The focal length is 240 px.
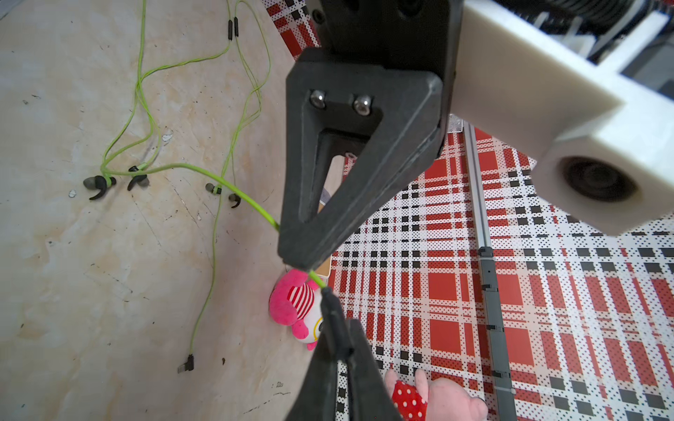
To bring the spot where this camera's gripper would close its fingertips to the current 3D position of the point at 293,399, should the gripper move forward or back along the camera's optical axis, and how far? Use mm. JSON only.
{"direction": "back", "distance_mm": 36}

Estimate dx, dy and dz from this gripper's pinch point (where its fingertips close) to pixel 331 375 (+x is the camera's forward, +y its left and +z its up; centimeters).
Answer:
(-2.9, 0.3, 0.6)

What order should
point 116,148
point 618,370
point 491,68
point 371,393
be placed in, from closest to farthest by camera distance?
point 371,393, point 491,68, point 116,148, point 618,370

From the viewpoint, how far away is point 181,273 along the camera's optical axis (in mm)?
353

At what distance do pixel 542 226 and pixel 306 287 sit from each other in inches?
24.38

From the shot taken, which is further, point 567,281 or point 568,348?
point 567,281

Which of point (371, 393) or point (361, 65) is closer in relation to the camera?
point (371, 393)

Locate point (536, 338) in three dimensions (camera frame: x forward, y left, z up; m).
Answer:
(0.525, -0.440, -0.274)

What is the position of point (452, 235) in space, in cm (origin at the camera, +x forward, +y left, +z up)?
(69.8, -33.5, -7.8)

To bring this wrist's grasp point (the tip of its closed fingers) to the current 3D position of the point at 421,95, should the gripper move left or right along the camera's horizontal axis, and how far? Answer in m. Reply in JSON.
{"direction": "right", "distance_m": 0.030}

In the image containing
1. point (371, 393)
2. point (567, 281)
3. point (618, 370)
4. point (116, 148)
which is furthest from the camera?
point (567, 281)

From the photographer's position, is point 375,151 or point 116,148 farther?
point 116,148

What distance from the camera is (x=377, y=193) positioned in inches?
3.93

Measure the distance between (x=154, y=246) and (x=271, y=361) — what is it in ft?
1.127

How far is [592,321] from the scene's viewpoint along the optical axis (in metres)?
0.500

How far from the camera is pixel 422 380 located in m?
0.506

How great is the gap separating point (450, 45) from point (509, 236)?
705mm

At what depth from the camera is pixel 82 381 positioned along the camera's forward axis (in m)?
0.252

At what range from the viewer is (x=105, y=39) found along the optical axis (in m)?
0.287

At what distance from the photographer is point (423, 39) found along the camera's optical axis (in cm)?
8.1

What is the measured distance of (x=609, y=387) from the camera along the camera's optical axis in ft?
1.485

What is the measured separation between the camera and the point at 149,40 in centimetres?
33.2

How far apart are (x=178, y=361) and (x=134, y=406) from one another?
58mm

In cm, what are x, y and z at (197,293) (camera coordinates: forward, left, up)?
(37.3, 22.6, -12.7)

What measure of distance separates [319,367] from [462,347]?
25.76 inches

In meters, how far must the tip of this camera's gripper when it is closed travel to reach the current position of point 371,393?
0.036

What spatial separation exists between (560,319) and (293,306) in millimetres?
589
